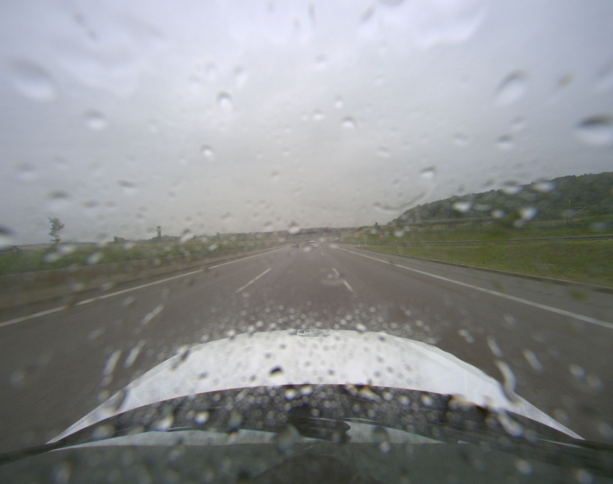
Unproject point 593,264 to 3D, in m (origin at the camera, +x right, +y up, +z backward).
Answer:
(11.68, -0.92, -9.68)

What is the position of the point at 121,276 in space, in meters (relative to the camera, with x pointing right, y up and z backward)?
(-7.06, -1.29, -9.11)

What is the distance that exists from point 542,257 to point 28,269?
20304 mm

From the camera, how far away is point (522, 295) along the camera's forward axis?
6.20 m

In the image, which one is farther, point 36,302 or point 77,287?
point 77,287

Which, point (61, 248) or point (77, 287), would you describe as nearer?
point (77, 287)

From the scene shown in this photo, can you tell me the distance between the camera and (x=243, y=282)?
353 inches

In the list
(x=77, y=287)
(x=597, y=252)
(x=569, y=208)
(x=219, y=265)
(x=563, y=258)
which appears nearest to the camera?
(x=77, y=287)

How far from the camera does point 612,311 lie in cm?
480

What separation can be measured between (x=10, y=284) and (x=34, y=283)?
562 mm

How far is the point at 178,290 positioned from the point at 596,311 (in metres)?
10.3

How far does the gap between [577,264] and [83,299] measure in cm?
1822

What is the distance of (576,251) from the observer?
36.4ft

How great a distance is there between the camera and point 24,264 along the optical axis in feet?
21.0

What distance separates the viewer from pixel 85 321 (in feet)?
15.5

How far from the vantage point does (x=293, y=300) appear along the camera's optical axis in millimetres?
6088

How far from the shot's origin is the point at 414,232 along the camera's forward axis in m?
54.0

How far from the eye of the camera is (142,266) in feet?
34.0

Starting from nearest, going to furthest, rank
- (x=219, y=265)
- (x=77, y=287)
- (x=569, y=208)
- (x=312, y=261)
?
1. (x=77, y=287)
2. (x=219, y=265)
3. (x=312, y=261)
4. (x=569, y=208)

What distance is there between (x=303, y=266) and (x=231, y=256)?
9480 mm

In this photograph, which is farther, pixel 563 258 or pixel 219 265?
pixel 219 265

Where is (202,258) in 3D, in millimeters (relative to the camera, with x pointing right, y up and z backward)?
(-6844, -1088, -15716)

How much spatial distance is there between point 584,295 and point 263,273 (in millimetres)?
10708
